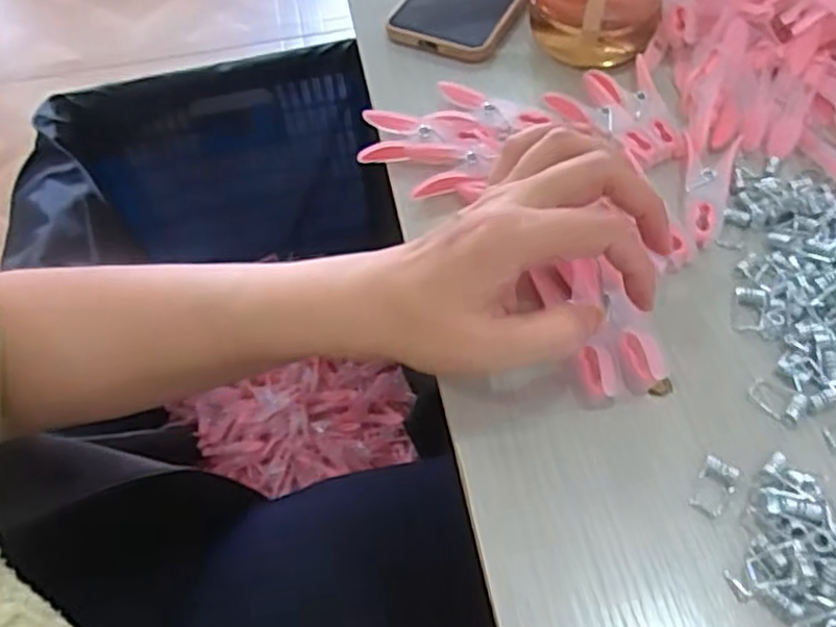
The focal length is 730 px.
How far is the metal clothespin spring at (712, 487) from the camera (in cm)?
29.7
